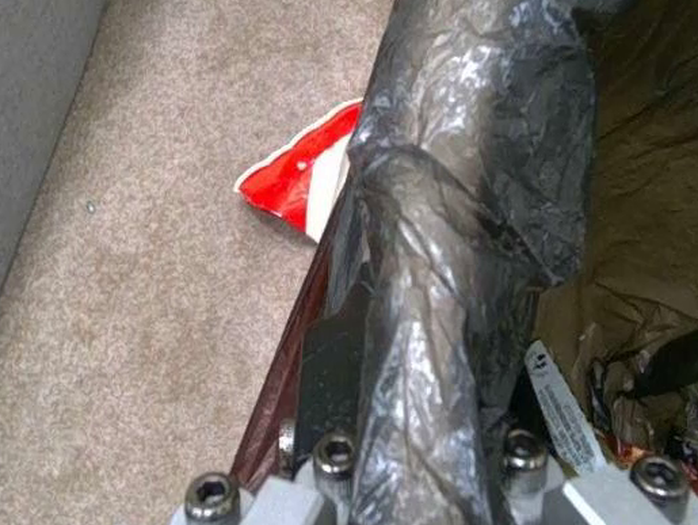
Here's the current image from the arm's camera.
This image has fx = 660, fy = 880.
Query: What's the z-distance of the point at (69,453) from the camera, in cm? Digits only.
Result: 49.7
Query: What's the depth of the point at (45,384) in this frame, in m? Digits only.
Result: 0.531
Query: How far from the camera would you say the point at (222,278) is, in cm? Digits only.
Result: 58.7
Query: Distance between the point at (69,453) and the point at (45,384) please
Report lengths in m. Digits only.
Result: 0.059
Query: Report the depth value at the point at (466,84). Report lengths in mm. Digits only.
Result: 125
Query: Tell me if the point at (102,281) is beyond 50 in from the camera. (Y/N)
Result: N
